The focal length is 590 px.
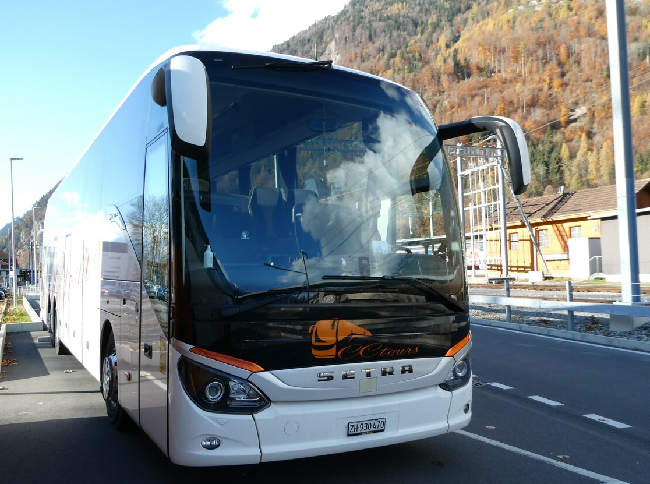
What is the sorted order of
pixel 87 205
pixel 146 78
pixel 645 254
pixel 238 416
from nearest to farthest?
1. pixel 238 416
2. pixel 146 78
3. pixel 87 205
4. pixel 645 254

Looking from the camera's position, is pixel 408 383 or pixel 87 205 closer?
pixel 408 383

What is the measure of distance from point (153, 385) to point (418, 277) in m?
2.14

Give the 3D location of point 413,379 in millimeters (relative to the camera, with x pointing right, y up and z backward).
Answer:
(644, -1003, -4339)

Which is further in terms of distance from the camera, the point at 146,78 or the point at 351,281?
the point at 146,78

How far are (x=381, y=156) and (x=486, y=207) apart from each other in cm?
3972

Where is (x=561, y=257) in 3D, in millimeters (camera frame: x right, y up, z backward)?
(16532, -1100, -41800)

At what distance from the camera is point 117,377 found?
18.8 feet

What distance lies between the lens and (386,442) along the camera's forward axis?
4.18 metres

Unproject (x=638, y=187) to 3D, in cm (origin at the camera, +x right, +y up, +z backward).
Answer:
(2083, 364, -3982)

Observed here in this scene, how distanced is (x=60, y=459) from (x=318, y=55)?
4.39m

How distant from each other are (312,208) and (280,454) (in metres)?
1.69

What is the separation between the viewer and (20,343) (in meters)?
13.9

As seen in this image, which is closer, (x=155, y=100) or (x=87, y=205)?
(x=155, y=100)

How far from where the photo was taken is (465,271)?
4.84 m

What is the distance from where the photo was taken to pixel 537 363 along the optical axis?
9.32 meters

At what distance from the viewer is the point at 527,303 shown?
519 inches

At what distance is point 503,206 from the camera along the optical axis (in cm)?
3683

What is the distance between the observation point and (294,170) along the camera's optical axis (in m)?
4.40

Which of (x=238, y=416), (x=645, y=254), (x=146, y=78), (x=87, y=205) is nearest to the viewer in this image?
(x=238, y=416)

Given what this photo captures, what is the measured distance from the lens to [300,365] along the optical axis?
393 cm

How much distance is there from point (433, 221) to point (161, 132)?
2.24 meters

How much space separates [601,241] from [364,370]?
34061mm
